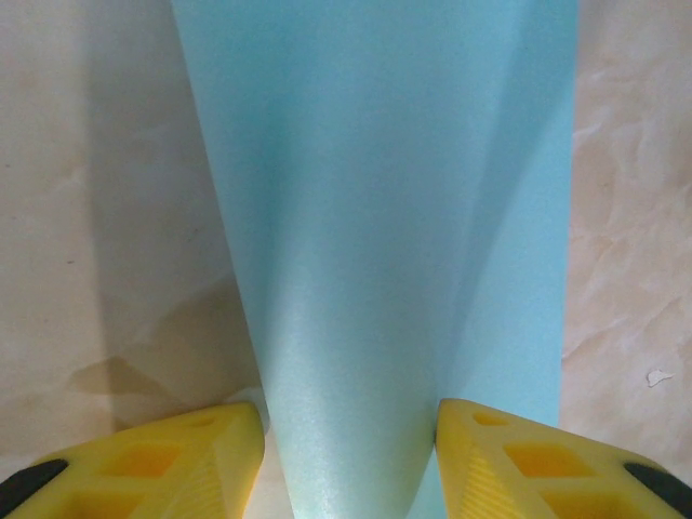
<question>Which one's closer to my fingers, the small white scrap or the cyan sheet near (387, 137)?</question>
<answer>Looking at the small white scrap and the cyan sheet, the one closer to the robot's fingers is the cyan sheet.</answer>
